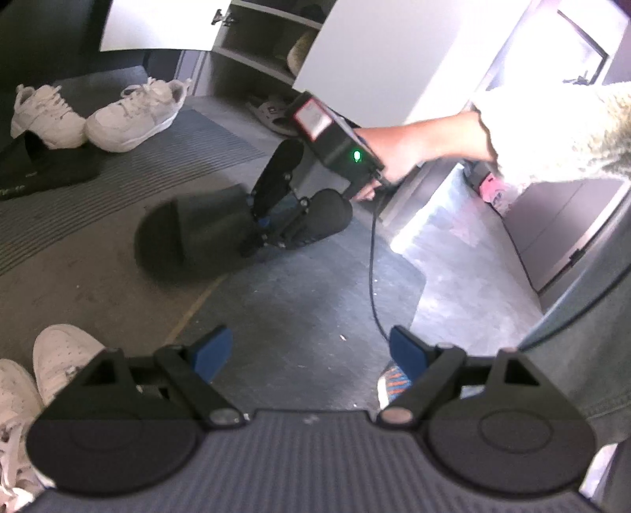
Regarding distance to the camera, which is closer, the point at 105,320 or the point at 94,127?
the point at 105,320

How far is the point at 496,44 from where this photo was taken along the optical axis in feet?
1.342

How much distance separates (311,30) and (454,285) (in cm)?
79.4

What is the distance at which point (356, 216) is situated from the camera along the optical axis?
693mm

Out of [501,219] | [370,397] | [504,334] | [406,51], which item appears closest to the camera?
[370,397]

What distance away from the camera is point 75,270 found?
0.953ft

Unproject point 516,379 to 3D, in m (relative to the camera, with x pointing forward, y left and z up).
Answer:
(0.068, -0.060, -0.037)

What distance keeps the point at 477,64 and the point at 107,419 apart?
726mm

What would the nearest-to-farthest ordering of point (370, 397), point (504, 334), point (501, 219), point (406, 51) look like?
point (370, 397), point (406, 51), point (504, 334), point (501, 219)

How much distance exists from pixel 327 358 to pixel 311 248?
0.215 metres

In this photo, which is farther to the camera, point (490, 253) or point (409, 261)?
point (490, 253)

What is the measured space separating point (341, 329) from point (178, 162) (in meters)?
0.462

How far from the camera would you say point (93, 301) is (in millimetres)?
282

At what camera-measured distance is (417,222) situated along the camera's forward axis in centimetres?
84.0

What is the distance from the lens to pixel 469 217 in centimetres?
114.8

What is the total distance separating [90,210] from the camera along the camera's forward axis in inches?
14.17

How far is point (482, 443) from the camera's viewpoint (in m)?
0.041

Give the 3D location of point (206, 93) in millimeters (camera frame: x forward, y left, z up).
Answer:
(882, 404, 599)

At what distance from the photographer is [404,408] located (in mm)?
59

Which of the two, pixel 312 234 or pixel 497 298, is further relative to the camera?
pixel 497 298

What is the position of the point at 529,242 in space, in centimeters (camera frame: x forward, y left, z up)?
(115.2, -102.9, 8.2)

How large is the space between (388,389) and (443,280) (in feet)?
1.288

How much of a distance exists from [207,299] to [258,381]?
0.417 feet
